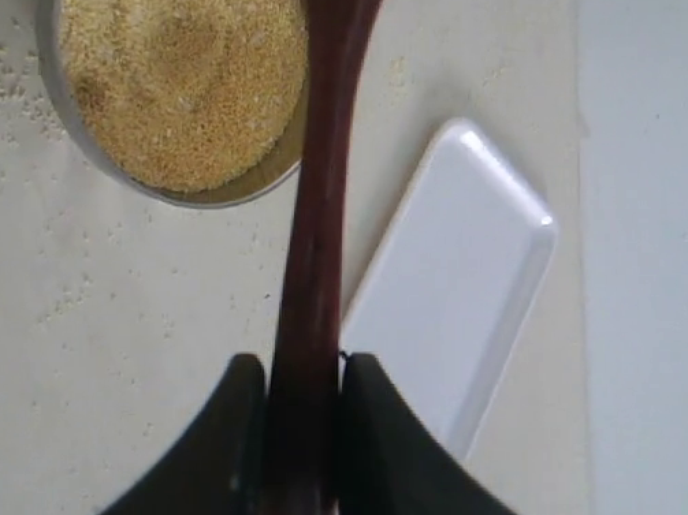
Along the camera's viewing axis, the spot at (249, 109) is 30.7 centimetres out.
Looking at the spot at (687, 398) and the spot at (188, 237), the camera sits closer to the spot at (188, 237).
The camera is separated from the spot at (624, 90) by 55.1 centimetres.
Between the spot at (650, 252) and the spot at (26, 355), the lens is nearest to the spot at (26, 355).
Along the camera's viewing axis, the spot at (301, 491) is 10.4 centimetres out.
